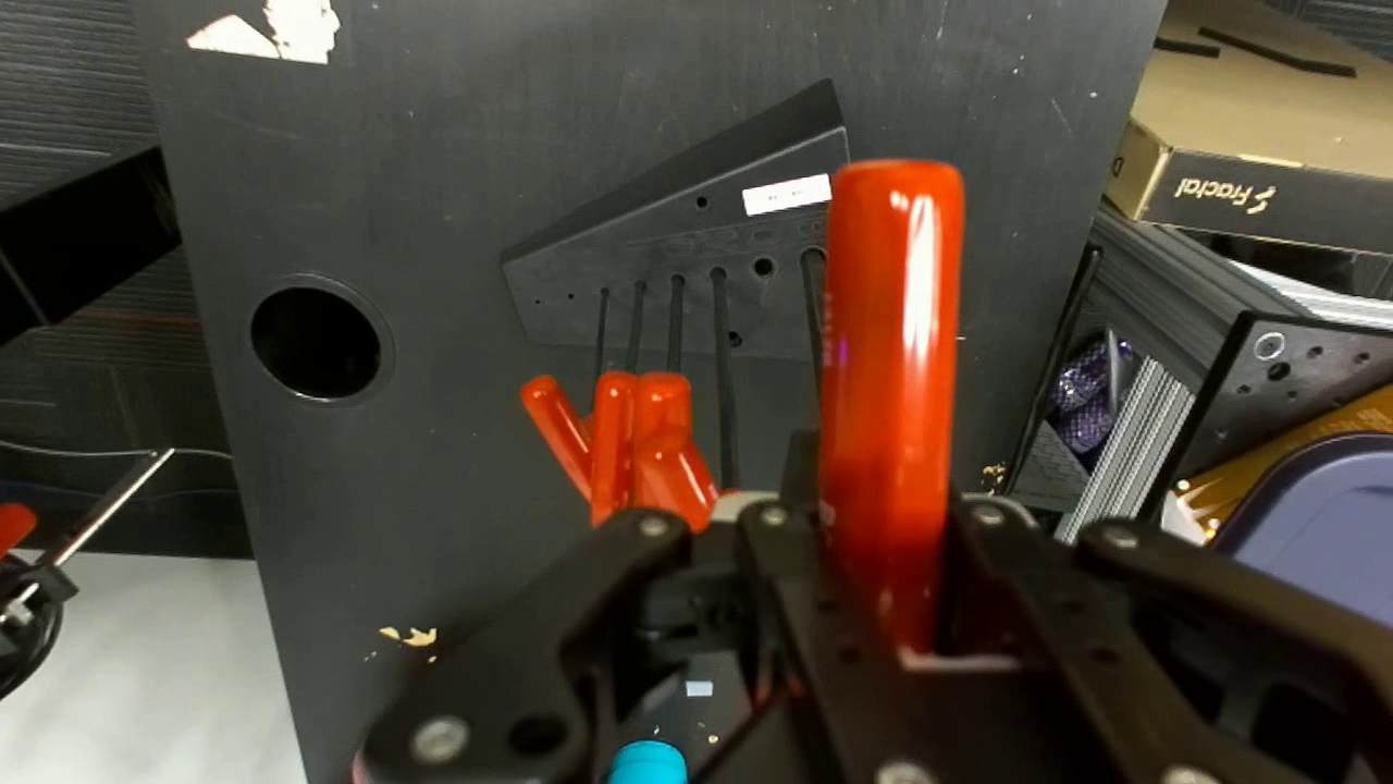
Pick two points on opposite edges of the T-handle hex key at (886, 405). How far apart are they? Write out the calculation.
True size ~ 2.1 cm
Endpoints: (820, 401), (952, 409)
Apparent size = sqrt((952 - 820)**2 + (409 - 401)**2) = 132 px
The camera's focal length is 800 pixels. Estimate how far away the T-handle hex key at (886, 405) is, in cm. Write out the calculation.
Distance from the camera = focal length * true size / apparent size = 800 * 2.1 / 132 = 12.7 cm
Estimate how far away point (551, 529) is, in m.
0.54
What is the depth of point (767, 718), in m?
0.09
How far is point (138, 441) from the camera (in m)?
1.37
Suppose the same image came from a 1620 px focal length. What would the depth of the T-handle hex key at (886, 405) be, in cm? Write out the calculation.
Distance from the camera = focal length * true size / apparent size = 1620 * 2.1 / 132 = 25.8 cm
